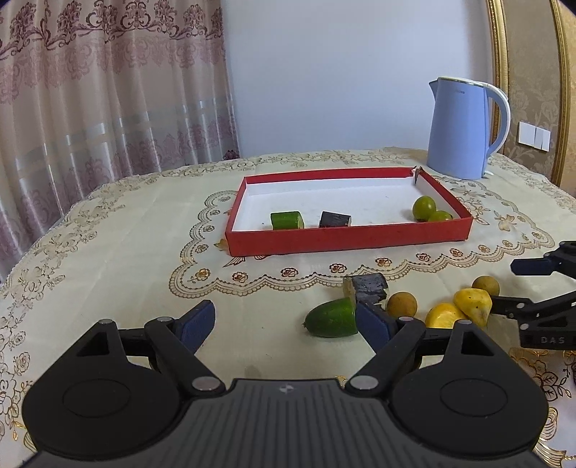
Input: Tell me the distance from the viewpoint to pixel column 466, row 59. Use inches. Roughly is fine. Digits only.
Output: 29
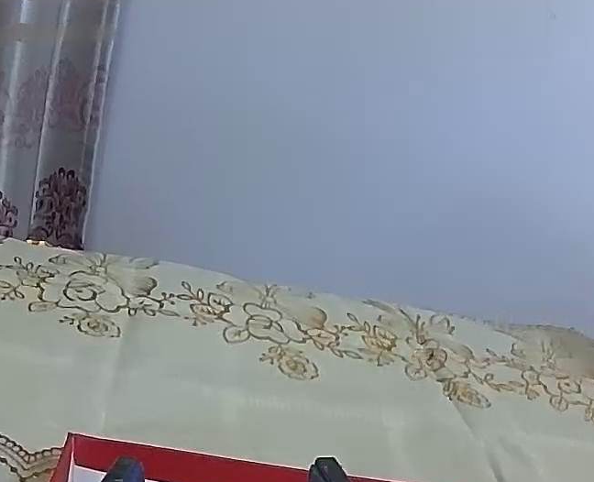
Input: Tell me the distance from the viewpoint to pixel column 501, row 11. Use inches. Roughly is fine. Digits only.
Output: 38
